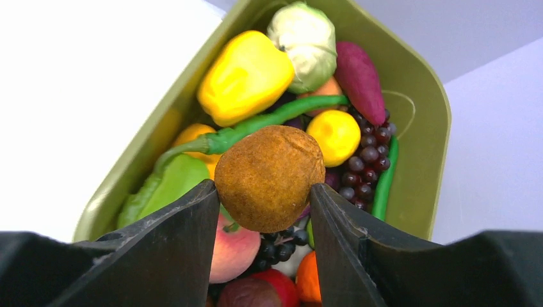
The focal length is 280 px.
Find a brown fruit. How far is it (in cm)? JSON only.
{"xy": [270, 167], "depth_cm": 12.6}
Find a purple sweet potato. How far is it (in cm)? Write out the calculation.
Pixel: (355, 75)
Edges: (337, 42), (383, 122)
Apparent size = sqrt((383 - 337)^2 + (122 - 42)^2) = 92 px
Real size ≈ 11.5 cm
Distance from the camera = focal length * real size / apparent size = 280 * 11.5 / 92 = 35.0 cm
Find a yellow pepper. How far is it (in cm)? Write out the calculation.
Pixel: (250, 76)
Edges: (212, 117), (274, 46)
Apparent size = sqrt((274 - 212)^2 + (117 - 46)^2) = 94 px
Real size ≈ 8.8 cm
Distance from the camera = focal length * real size / apparent size = 280 * 8.8 / 94 = 26.2 cm
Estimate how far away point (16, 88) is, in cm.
31.2
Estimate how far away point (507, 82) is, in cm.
39.9
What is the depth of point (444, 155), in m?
0.308
